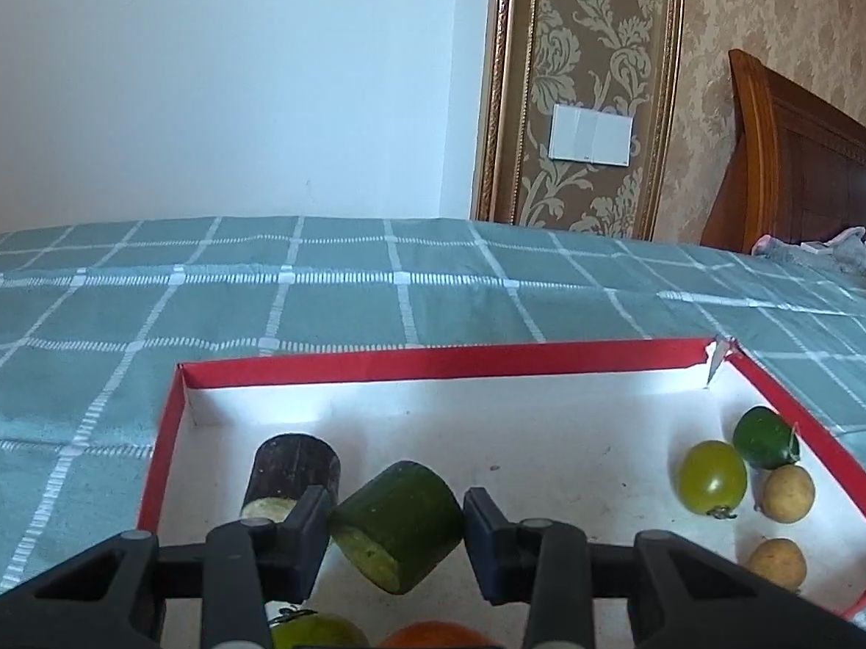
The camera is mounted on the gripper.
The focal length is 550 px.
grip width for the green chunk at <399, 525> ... 3.2 centimetres
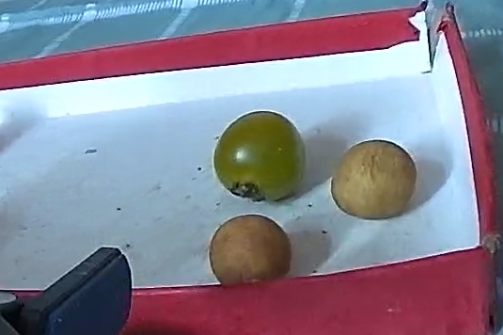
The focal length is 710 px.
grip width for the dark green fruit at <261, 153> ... 3.4 centimetres
